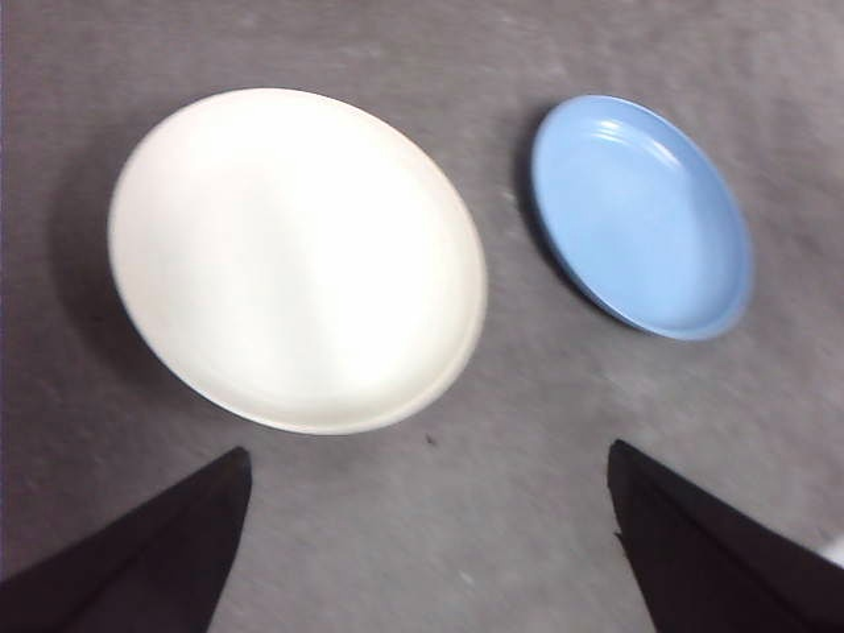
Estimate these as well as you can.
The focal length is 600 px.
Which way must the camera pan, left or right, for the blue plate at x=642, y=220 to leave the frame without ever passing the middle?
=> Left
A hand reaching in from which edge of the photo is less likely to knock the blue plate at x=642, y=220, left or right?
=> Left
